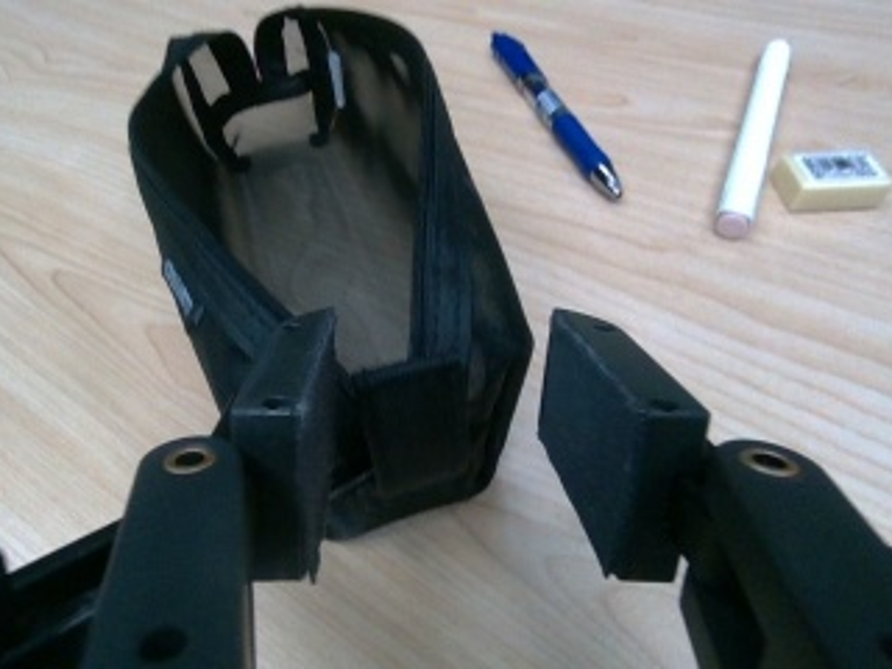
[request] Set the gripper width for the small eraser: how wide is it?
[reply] 2.4 cm
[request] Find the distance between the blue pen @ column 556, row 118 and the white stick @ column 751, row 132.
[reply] 8.0 cm
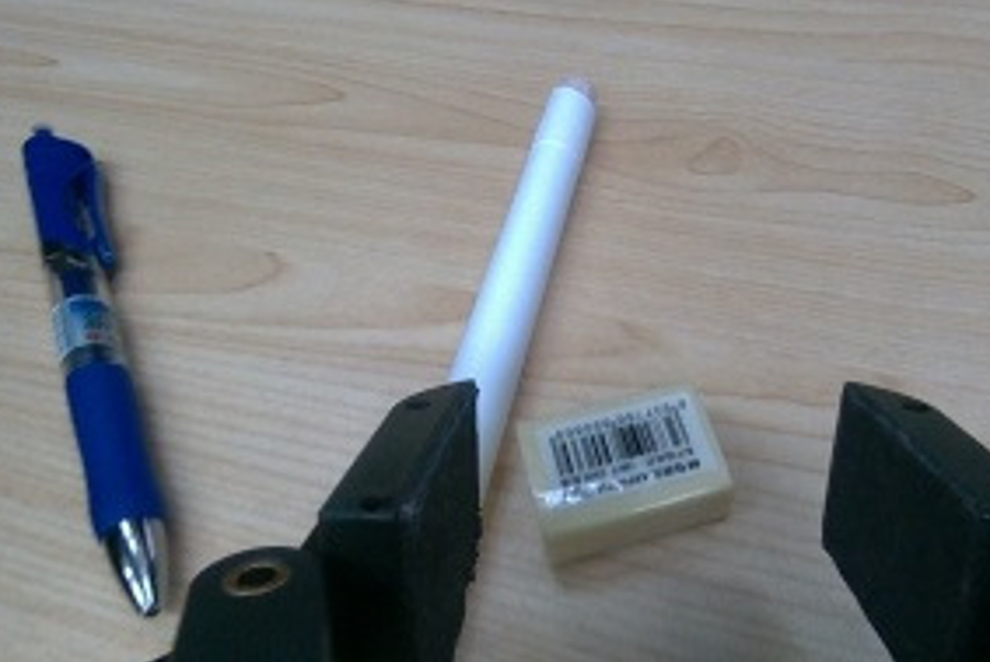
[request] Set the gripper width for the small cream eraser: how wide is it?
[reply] 3.1 cm
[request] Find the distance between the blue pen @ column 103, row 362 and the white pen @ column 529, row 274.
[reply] 8.6 cm
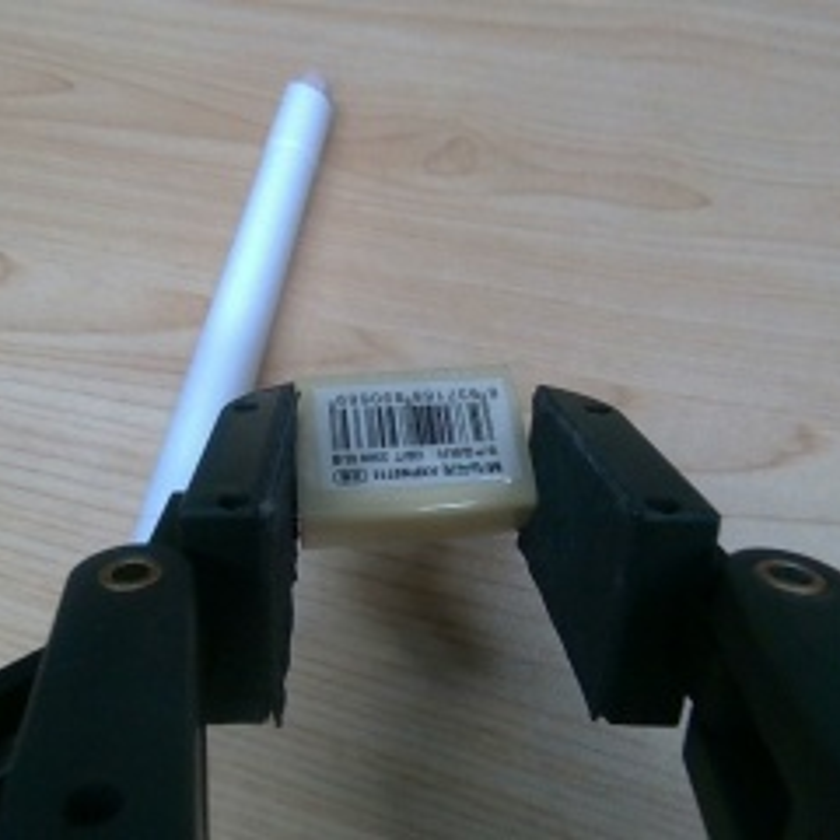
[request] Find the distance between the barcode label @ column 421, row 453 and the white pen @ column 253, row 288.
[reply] 7.4 cm
